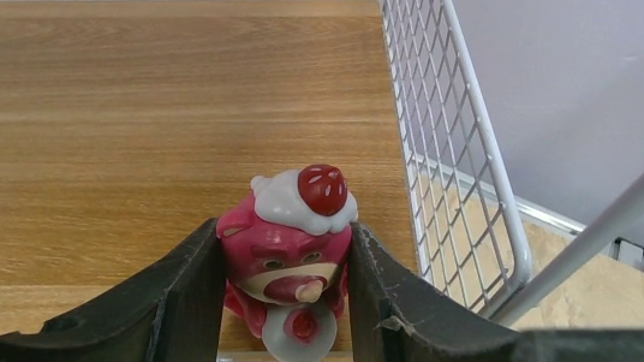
finger-to-pink bear toy located at (285, 238) gap (centimetres) = 3.1
gripper lateral delta to the red strawberry located at (322, 188) (centimetres; use signs: + is left) = -1.0
sensor-to-red strawberry located at (322, 188) distance (centimetres) = 11.4
